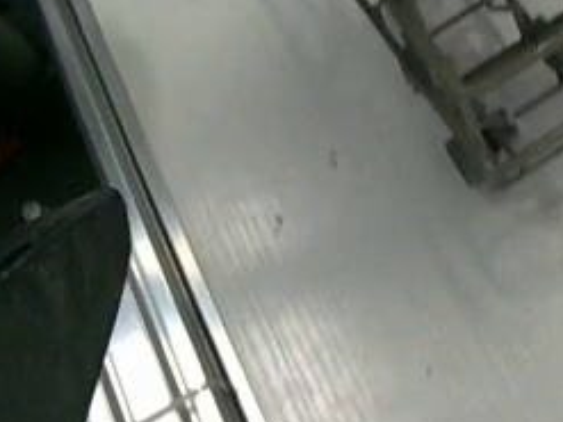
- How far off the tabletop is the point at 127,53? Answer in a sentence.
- Its height is 0.0 inches.
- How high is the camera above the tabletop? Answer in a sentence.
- The camera is at 16.0 inches.
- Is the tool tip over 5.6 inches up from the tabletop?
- Yes.
